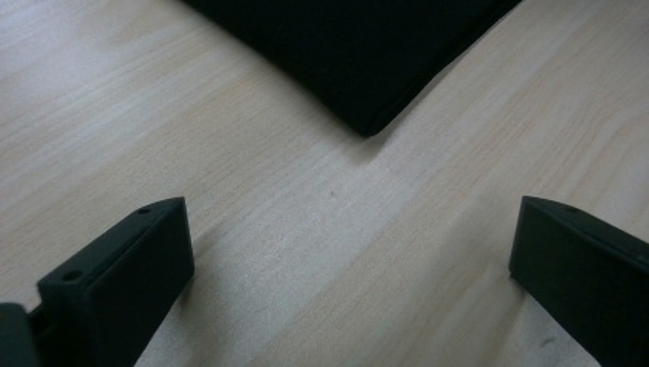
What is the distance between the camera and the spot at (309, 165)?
about 4.6 in
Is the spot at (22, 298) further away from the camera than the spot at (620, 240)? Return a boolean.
true
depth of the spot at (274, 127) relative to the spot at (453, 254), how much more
about 0.8 in
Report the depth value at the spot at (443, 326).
about 3.8 in
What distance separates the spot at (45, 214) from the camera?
about 4.3 in
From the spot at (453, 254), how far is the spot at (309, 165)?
about 2.2 in
